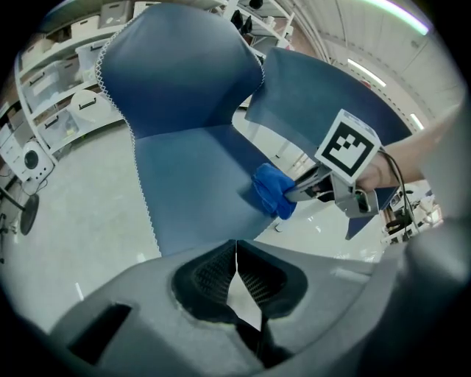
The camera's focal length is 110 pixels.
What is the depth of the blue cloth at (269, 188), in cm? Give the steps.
True size: about 12.0 cm
Edges: (253, 176), (294, 207)
Apparent size = sqrt((294 - 253)^2 + (207 - 176)^2) = 51 px
Distance from the camera = focal length * true size / apparent size = 110 * 12.0 / 51 = 25.9 cm
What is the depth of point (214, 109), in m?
0.335
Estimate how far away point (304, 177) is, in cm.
23.0
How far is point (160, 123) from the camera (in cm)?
25.9
